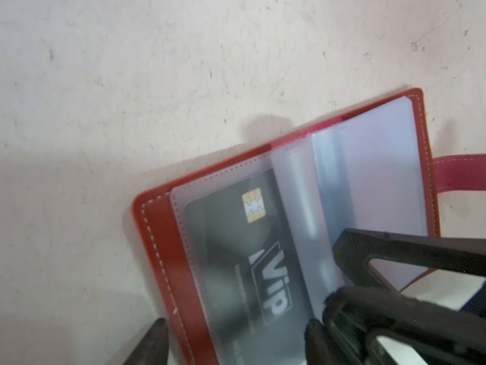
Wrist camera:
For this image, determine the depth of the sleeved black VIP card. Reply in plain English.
In camera coordinates, the sleeved black VIP card has a depth of 10.6cm.
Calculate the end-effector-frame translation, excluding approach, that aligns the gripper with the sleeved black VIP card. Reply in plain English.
To line the gripper up with the sleeved black VIP card, it should move 0.6cm to the right and 1.0cm up.
